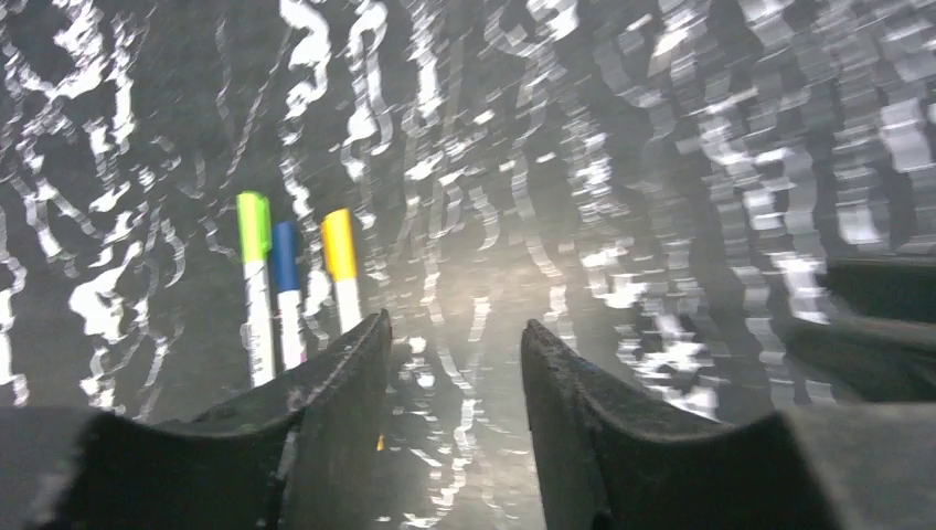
- Distance between end-effector fingertips and the pen seen at [252, 201] (mm)? Return JSON.
- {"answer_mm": 191}
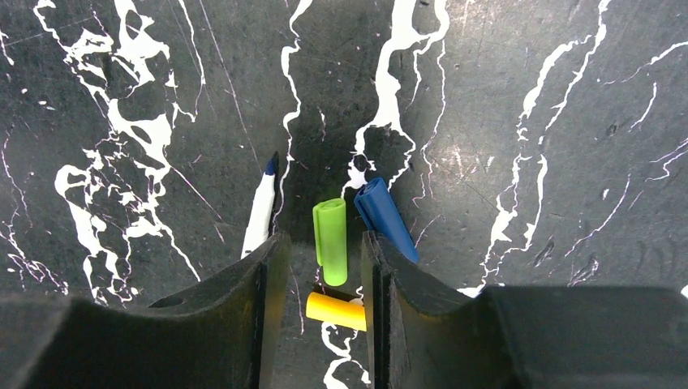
- Distance between end-effector fingertips and the blue-ended pen seen at [264, 198] (mm)? Return JSON.
- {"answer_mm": 31}
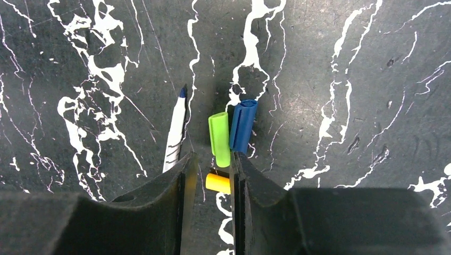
- Distance between end-effector fingertips and the green cap seen at [218, 119] (mm)? Return JSON.
- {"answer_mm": 26}
